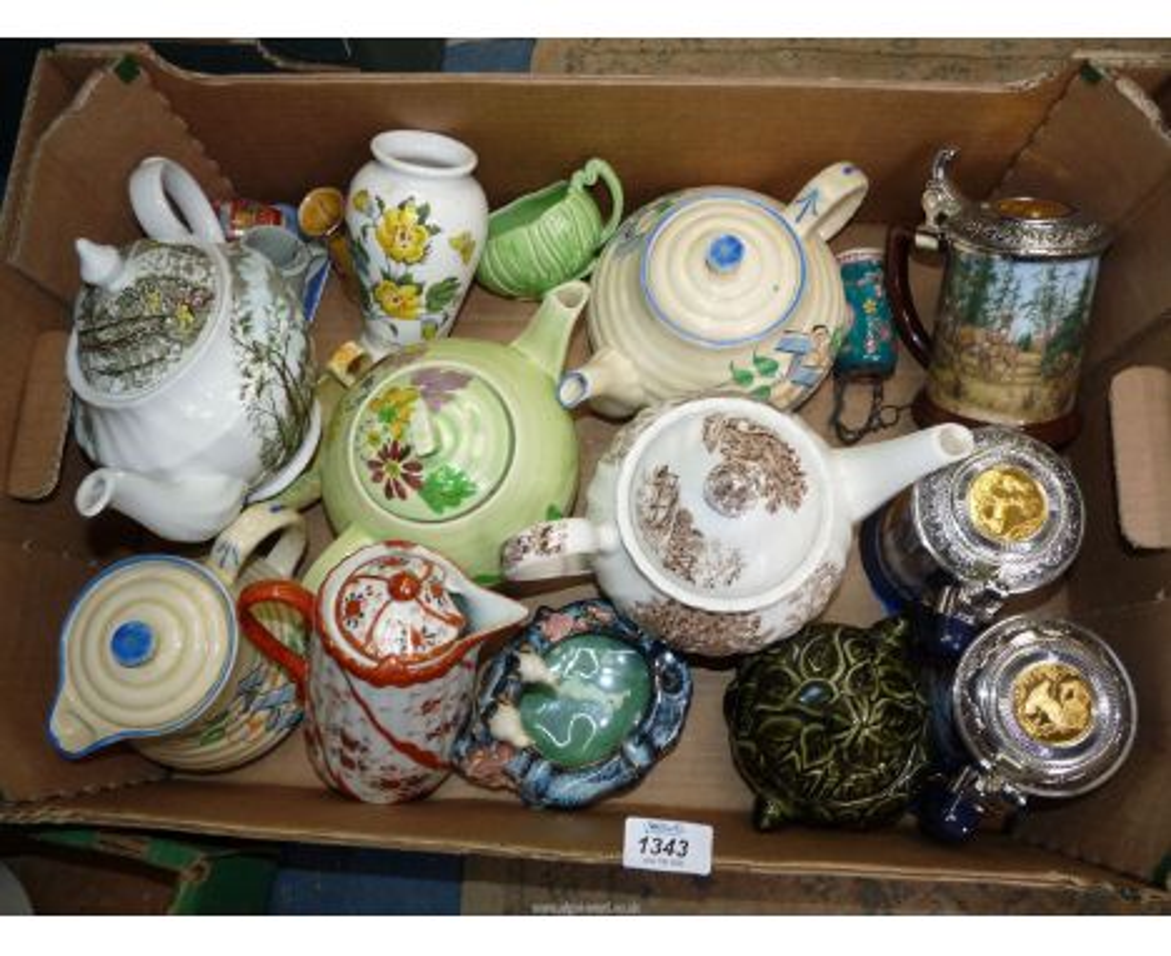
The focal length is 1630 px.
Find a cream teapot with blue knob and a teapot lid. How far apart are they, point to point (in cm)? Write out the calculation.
Cream teapot with blue knob: pixel (719, 296), depth ≈ 90.3 cm
Teapot lid: pixel (724, 504), depth ≈ 82.2 cm
Offset across the image ≈ 11.4 cm
Depth offset = 90.3 − 82.2 = 8.1 cm
Total distance = √(offset across the image² + depth offset²) = √(11.4² + 8.1²) = 14.0 cm
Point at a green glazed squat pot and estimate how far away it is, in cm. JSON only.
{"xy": [451, 444], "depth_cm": 89.3}
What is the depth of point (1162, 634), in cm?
91.1
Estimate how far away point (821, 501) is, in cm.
84.4
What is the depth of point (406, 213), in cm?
93.8
